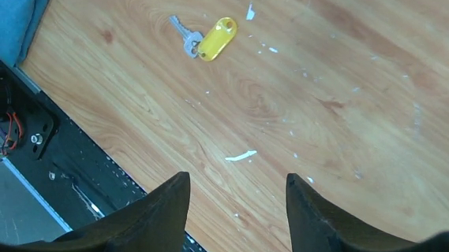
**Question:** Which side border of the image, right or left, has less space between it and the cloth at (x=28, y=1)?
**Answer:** left

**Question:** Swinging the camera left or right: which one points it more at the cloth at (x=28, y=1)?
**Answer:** left

